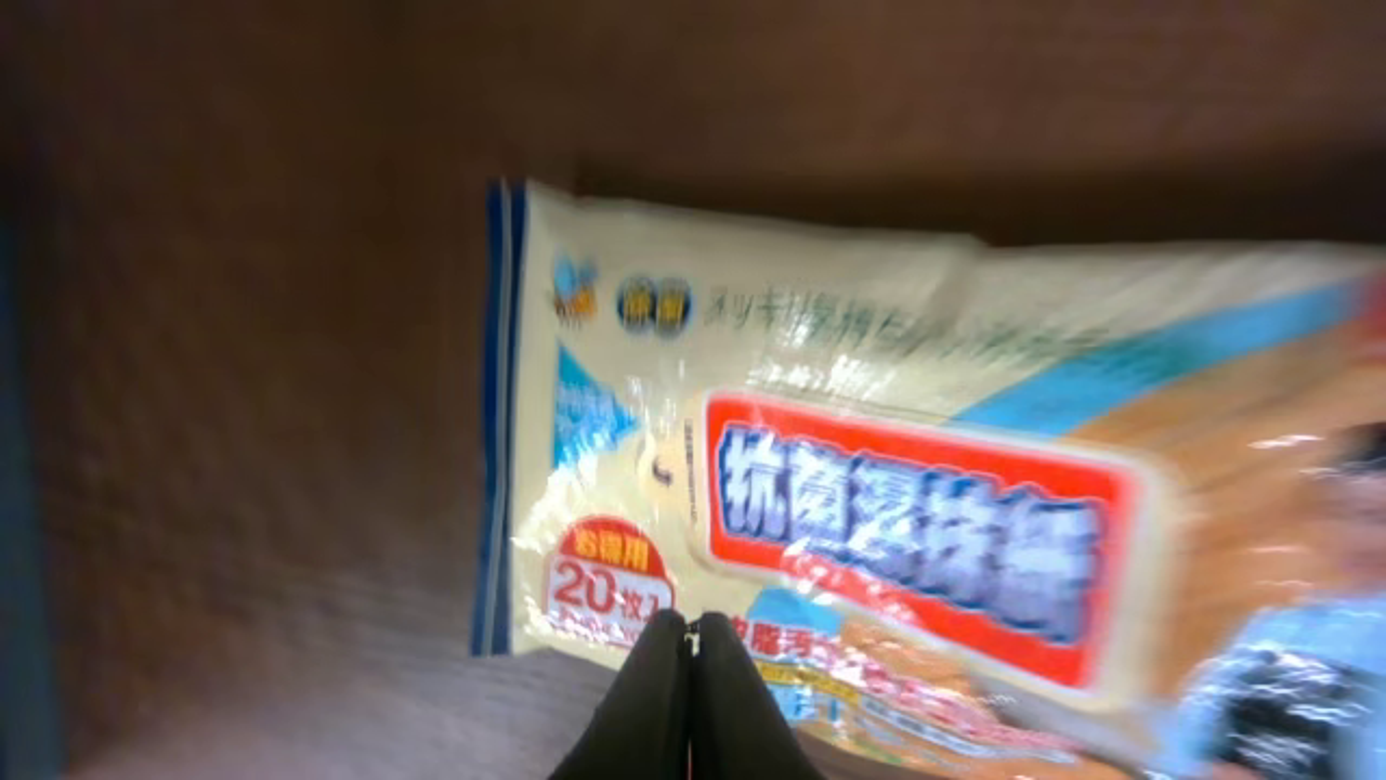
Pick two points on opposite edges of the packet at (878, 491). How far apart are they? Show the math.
Physical size ≈ 17.4 cm
Opposite edges: (489, 461), (1316, 525)
Apparent size = √((1316 − 489)² + (525 − 461)²) = 829 px
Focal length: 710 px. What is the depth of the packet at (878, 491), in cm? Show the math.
Depth = focal length × physical size ÷ apparent size = 710 × 17.4 ÷ 829 = 14.9 cm
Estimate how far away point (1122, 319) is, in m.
0.122
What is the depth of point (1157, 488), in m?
0.120
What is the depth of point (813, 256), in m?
0.149
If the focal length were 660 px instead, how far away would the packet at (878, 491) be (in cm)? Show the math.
Depth = focal length × physical size ÷ apparent size = 660 × 17.4 ÷ 829 = 13.9 cm
